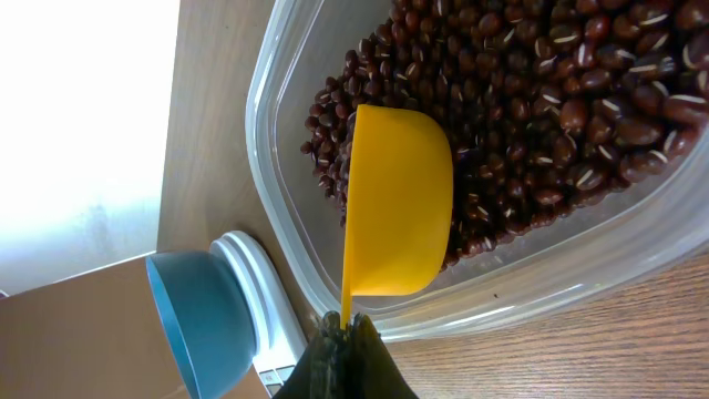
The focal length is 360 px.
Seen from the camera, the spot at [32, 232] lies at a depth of seventy-three centimetres.
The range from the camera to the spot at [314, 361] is seven centimetres.
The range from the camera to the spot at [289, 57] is fourteen centimetres.
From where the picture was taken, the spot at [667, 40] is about seven centimetres away.
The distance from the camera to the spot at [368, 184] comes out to ten centimetres.
